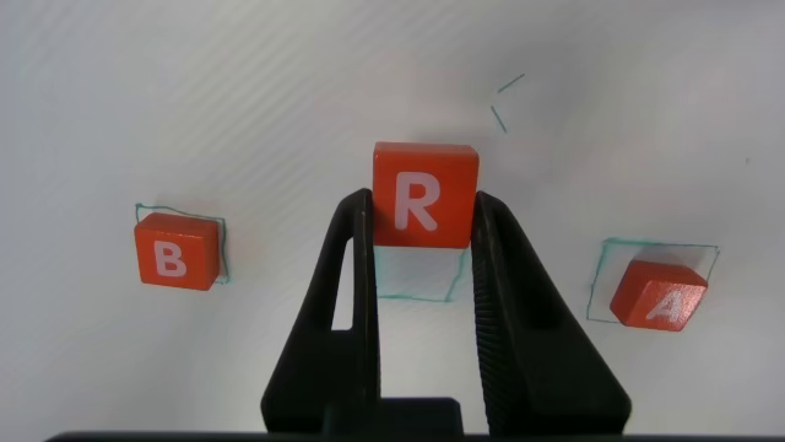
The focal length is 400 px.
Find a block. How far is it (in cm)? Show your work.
Location: (423, 172)
Edges: (373, 193), (474, 196)
Size in pixels = √((474 - 373)² + (196 - 193)²) = 101 px
True size ≈ 2.9 cm
Distance = focal length · true size / size in pixels = 400 · 2.9 / 101 = 11.5 cm
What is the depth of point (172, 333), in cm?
20.7
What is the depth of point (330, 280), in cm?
9.4
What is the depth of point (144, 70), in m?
0.151
